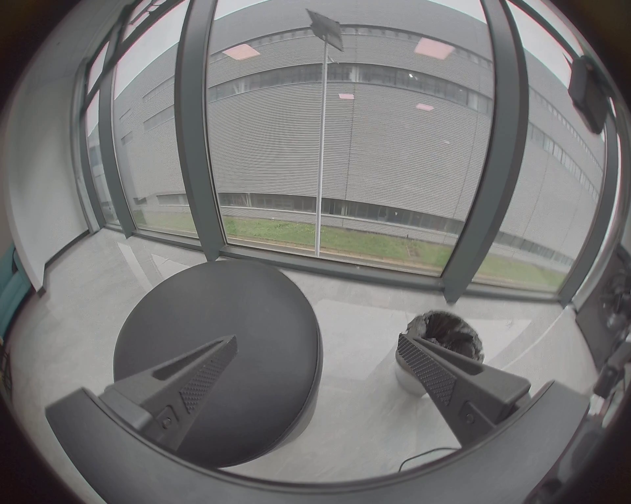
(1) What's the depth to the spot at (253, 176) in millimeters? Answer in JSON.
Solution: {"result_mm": 760}
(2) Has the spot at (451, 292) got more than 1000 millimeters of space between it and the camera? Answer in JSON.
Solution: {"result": false}
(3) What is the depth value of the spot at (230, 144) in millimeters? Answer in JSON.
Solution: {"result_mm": 678}
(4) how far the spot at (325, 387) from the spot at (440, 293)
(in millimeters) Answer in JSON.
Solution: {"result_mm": 777}
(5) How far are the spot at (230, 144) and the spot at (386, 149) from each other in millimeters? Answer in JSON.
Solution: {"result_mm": 707}
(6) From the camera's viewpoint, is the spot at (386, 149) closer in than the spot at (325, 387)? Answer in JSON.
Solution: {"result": false}
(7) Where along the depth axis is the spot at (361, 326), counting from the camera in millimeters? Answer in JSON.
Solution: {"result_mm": 671}
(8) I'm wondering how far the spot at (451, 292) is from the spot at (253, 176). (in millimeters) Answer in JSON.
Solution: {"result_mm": 1139}
